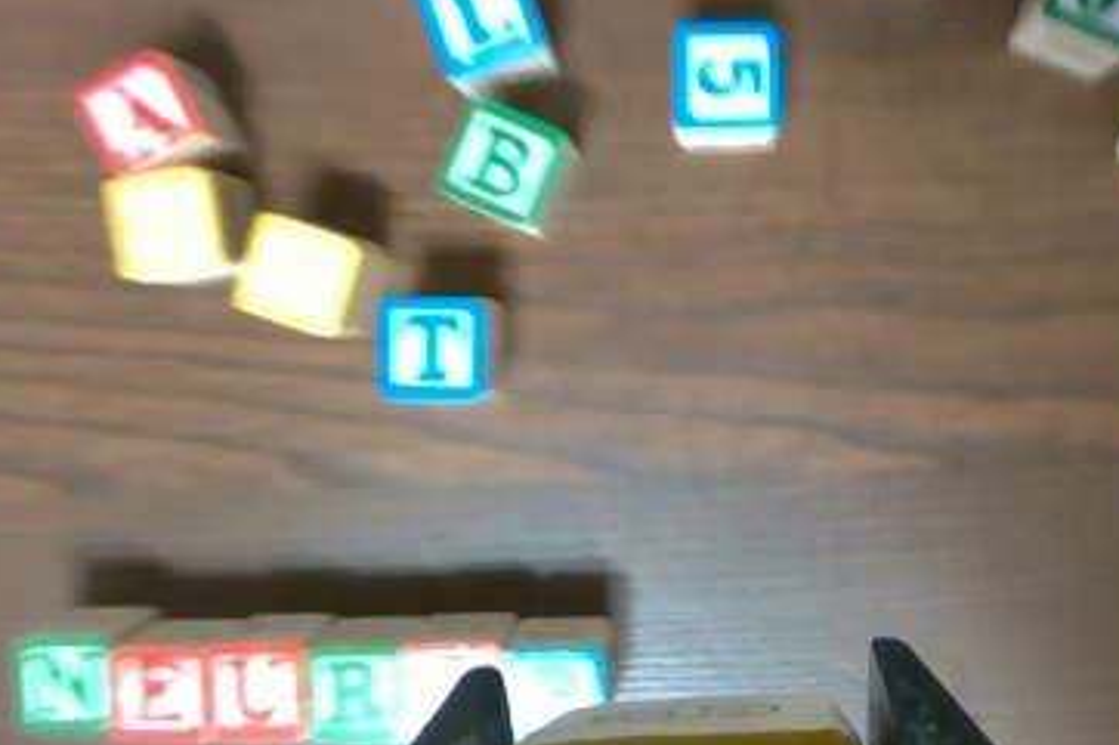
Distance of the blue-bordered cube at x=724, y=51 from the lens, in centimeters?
28.6 centimeters
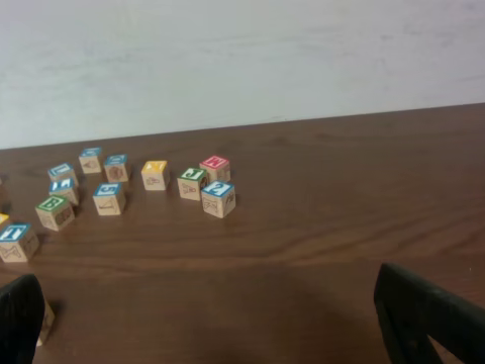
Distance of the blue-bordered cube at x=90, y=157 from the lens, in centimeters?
50.3 centimeters
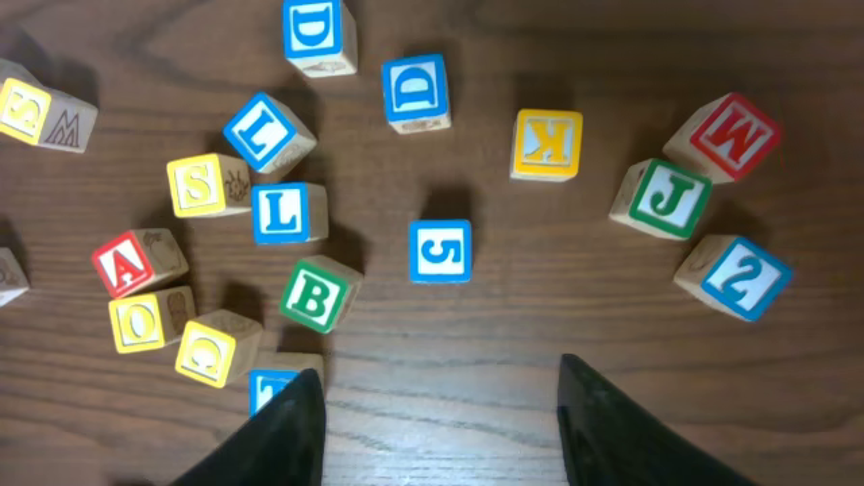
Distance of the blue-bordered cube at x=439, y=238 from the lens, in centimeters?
21.4 centimeters
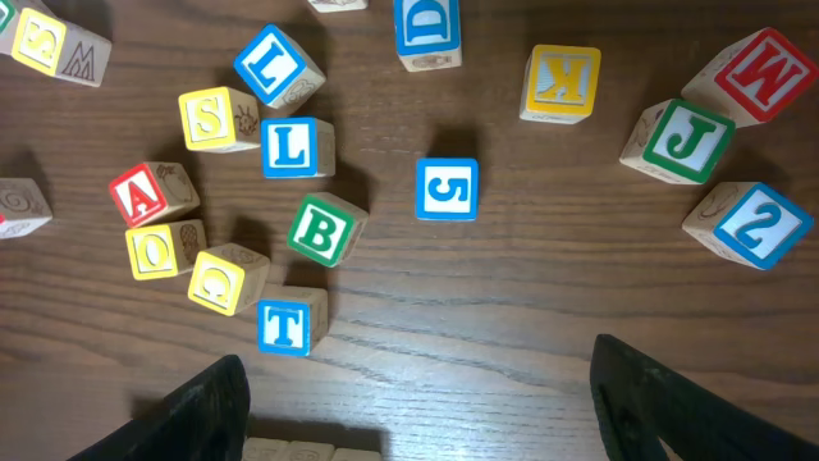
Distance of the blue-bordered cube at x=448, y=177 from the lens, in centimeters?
20.2 centimeters
